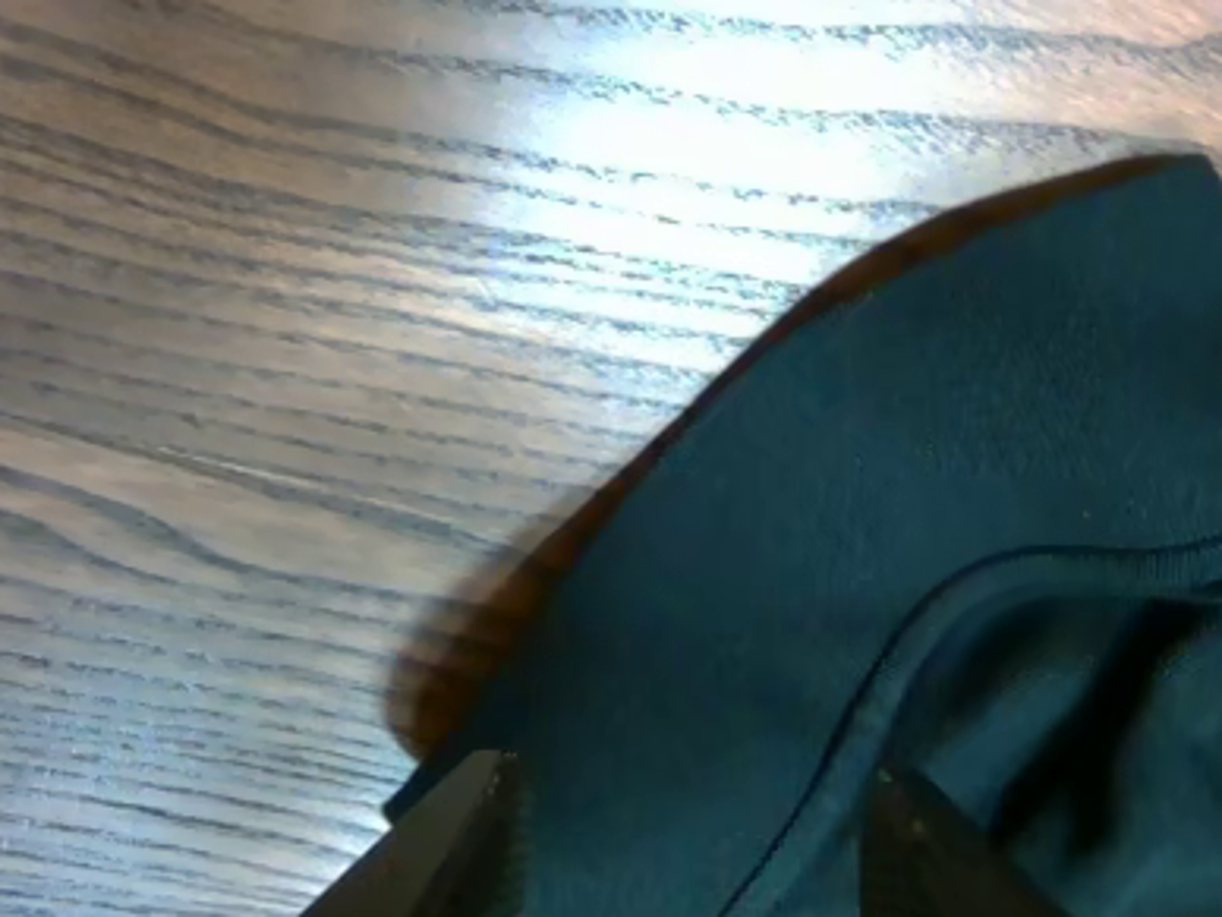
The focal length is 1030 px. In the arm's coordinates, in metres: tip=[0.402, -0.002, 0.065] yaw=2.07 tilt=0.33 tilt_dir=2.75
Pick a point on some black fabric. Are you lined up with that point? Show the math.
Black fabric: at (1163, 534)
Going straight down, the gripper lands at: (584, 552)
Gap right in the picture: about 0.098 m
Gap up in the picture: about -0.001 m
Picture right, in the arm's axes = (cos(yaw), sin(yaw)) = (cos(2.07), sin(2.07)) = (-0.479, 0.878)
Picture up, in the arm's axes = (-sin(yaw), cos(yaw)) = (-0.878, -0.479)
Move = gap right * picture right + gap up * picture up = 0.098 * (-0.479, 0.878) + (-0.001) * (-0.878, -0.479) = (-0.046, 0.087) m
Goal = tip + move = (0.402, -0.002) + (-0.046, 0.087) = (0.356, 0.085) m
Length of the move = sqrt((-0.046)^2 + 0.087^2) = 0.098 m
Lined up (within 0.02 m)? 0.098 >= 0.02, so no
